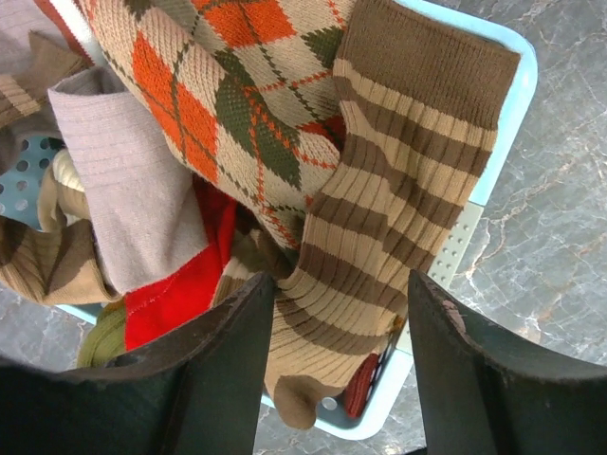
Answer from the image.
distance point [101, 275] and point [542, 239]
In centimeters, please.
About 25.0 centimeters

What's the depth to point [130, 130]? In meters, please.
About 0.168 meters

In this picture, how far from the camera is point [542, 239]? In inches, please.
About 9.2 inches

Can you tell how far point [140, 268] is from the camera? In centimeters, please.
About 18.8 centimeters

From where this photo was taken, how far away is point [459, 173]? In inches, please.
About 6.2 inches

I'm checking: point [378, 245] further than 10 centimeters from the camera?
Yes

